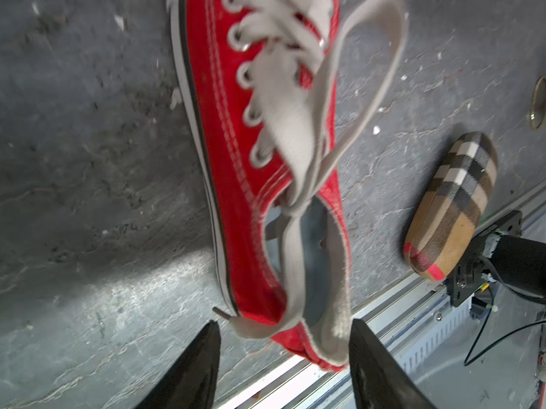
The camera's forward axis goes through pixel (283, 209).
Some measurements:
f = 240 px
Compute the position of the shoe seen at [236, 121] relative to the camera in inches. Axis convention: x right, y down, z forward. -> -0.8, -1.2, 3.9
